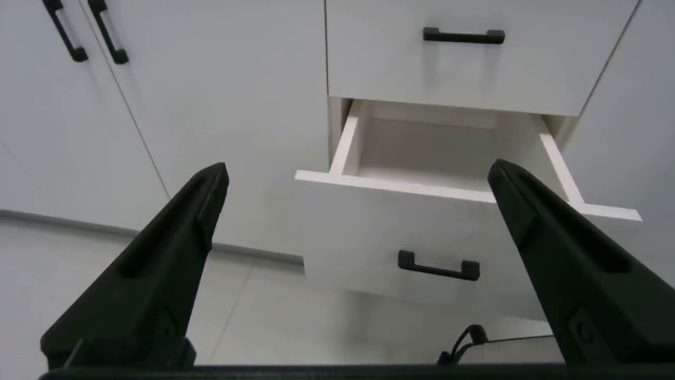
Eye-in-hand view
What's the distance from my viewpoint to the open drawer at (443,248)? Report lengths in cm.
About 43.4cm

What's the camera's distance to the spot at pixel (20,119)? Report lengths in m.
About 0.704m

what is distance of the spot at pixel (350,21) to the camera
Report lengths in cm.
About 47.4cm

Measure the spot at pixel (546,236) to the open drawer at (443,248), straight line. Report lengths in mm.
About 349mm

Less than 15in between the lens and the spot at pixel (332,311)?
No

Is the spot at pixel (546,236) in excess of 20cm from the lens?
No

